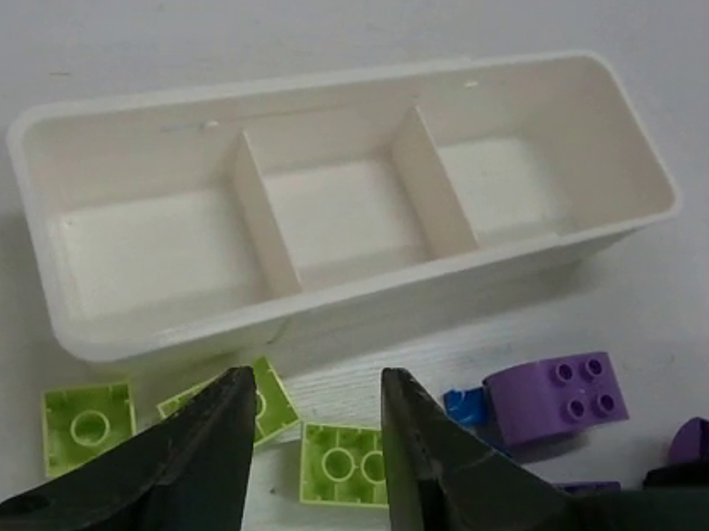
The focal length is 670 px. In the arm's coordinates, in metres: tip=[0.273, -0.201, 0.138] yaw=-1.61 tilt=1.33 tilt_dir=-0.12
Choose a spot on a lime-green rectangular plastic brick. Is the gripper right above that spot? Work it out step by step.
Lime-green rectangular plastic brick: pixel (274, 417)
Going straight down, the gripper lands at: (242, 482)
Offset right in the picture ≈ 0.009 m
Offset up in the picture ≈ 0.022 m
Picture right, in the arm's axes = (cos(yaw), sin(yaw)) = (cos(-1.61), sin(-1.61)) = (-0.039, -0.999)
Picture up, in the arm's axes = (-sin(yaw), cos(yaw)) = (0.999, -0.039)
Move = offset right * picture right + offset up * picture up = 0.009 * (-0.039, -0.999) + 0.022 * (0.999, -0.039) = (0.022, -0.010) m
New position = tip + move = (0.273, -0.201) + (0.022, -0.010) = (0.295, -0.211) m
Length of the move = sqrt(0.022^2 + (-0.010)^2) = 0.024 m
Lined up (within 0.02 m)? 0.024 >= 0.02, so no
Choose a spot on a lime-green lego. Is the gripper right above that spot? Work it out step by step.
Lime-green lego: pixel (342, 470)
Going straight down, the gripper lands at: (242, 482)
Offset right in the picture ≈ 0.038 m
Offset up in the picture ≈ 0.004 m
Picture right, in the arm's axes = (cos(yaw), sin(yaw)) = (cos(-1.61), sin(-1.61)) = (-0.039, -0.999)
Picture up, in the arm's axes = (-sin(yaw), cos(yaw)) = (0.999, -0.039)
Move = offset right * picture right + offset up * picture up = 0.038 * (-0.039, -0.999) + 0.004 * (0.999, -0.039) = (0.003, -0.038) m
New position = tip + move = (0.273, -0.201) + (0.003, -0.038) = (0.276, -0.239) m
Length of the move = sqrt(0.003^2 + (-0.038)^2) = 0.038 m
Lined up (within 0.02 m)? 0.038 >= 0.02, so no
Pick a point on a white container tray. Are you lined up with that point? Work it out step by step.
White container tray: pixel (199, 218)
Going straight down, the gripper lands at: (242, 482)
Offset right in the picture ≈ -0.028 m
Offset up in the picture ≈ 0.115 m
Picture right, in the arm's axes = (cos(yaw), sin(yaw)) = (cos(-1.61), sin(-1.61)) = (-0.039, -0.999)
Picture up, in the arm's axes = (-sin(yaw), cos(yaw)) = (0.999, -0.039)
Move = offset right * picture right + offset up * picture up = -0.028 * (-0.039, -0.999) + 0.115 * (0.999, -0.039) = (0.116, 0.023) m
New position = tip + move = (0.273, -0.201) + (0.116, 0.023) = (0.389, -0.178) m
Length of the move = sqrt(0.116^2 + 0.023^2) = 0.118 m
Lined up (within 0.02 m)? 0.118 >= 0.02, so no
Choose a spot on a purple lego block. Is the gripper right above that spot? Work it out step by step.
Purple lego block: pixel (550, 397)
Going straight down, the gripper lands at: (242, 482)
Offset right in the picture ≈ 0.123 m
Offset up in the picture ≈ 0.035 m
Picture right, in the arm's axes = (cos(yaw), sin(yaw)) = (cos(-1.61), sin(-1.61)) = (-0.039, -0.999)
Picture up, in the arm's axes = (-sin(yaw), cos(yaw)) = (0.999, -0.039)
Move = offset right * picture right + offset up * picture up = 0.123 * (-0.039, -0.999) + 0.035 * (0.999, -0.039) = (0.030, -0.124) m
New position = tip + move = (0.273, -0.201) + (0.030, -0.124) = (0.303, -0.325) m
Length of the move = sqrt(0.030^2 + (-0.124)^2) = 0.128 m
Lined up (within 0.02 m)? 0.128 >= 0.02, so no
